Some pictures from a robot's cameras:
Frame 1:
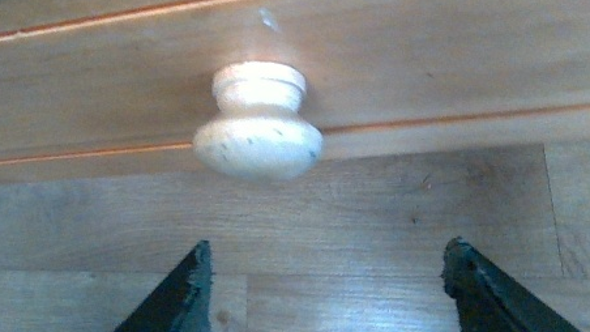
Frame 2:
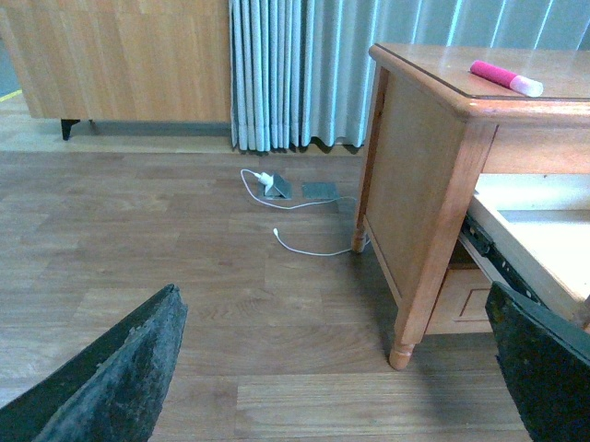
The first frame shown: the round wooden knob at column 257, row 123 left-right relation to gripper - left
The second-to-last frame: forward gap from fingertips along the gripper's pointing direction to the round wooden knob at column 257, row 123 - 0.4 inches
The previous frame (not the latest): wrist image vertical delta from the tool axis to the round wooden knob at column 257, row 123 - up by 0.9 inches
